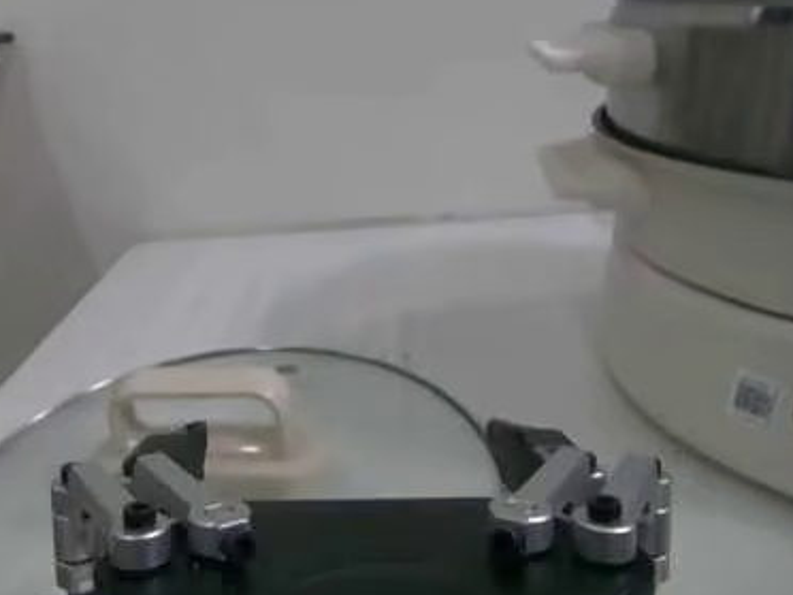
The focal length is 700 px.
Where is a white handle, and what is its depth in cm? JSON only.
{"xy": [608, 50], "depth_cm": 30.5}
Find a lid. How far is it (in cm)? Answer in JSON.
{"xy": [380, 436], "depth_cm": 37.4}
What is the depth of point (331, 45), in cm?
64.0
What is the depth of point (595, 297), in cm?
50.5
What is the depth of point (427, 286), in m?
0.552
